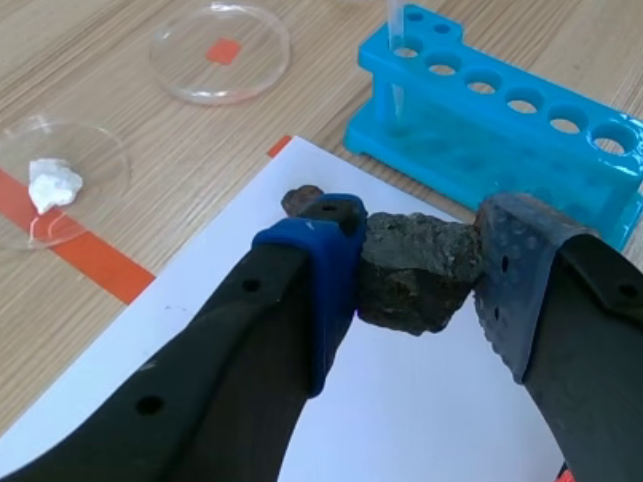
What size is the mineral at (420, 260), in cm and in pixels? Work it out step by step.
Actual size ≈ 2.7 cm
Edges: (408, 332), (428, 215)
Size in pixels = √((428 − 408)² + (332 − 215)²) = 119 px
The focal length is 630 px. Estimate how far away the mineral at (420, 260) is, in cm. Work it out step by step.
Distance = focal length × actual size / size in pixels = 630 × 2.7 / 119 = 14.3 cm
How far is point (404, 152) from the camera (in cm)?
35.1
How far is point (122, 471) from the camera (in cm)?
6.7
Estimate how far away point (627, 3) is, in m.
0.450
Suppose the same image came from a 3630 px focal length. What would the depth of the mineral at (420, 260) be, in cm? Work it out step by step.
Distance = focal length × actual size / size in pixels = 3630 × 2.7 / 119 = 82.4 cm
